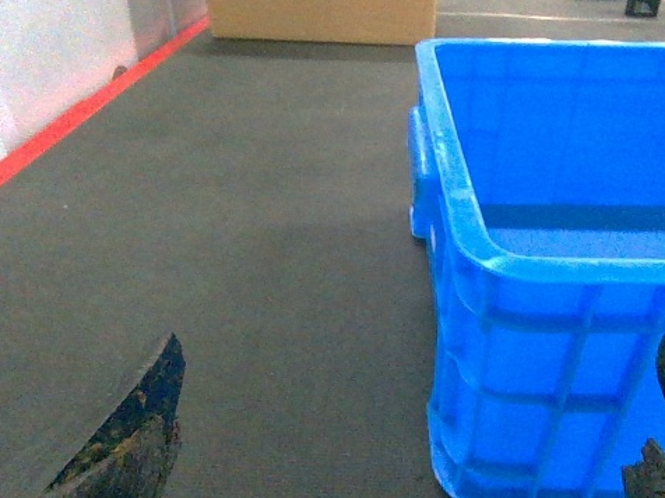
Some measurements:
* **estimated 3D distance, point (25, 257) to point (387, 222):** 32.2 centimetres
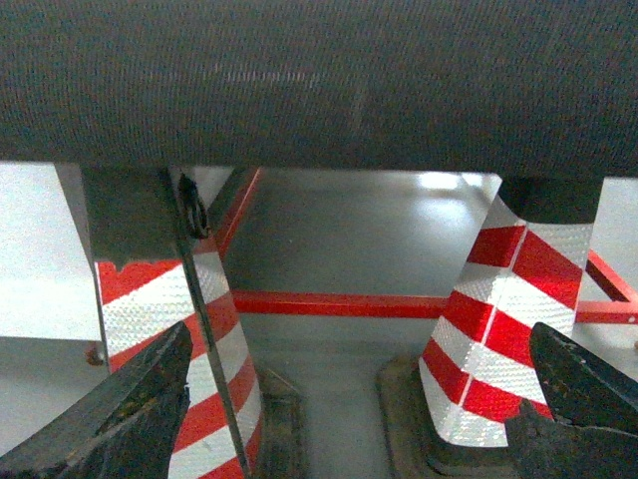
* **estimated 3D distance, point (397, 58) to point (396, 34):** 0.7 centimetres
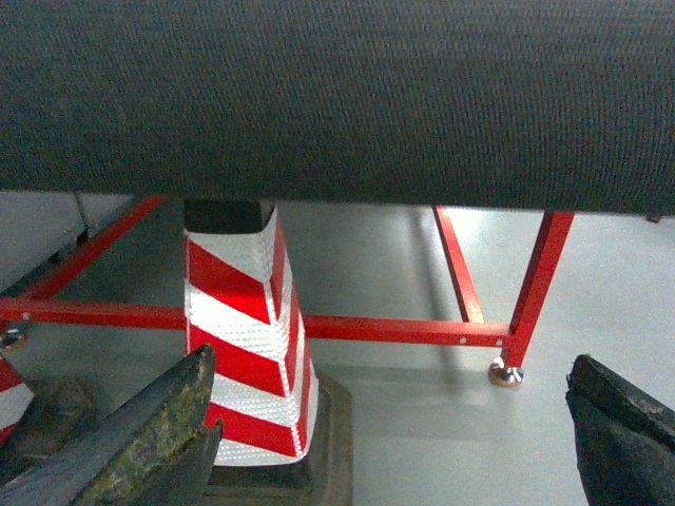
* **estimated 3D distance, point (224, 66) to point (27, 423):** 97.6 centimetres
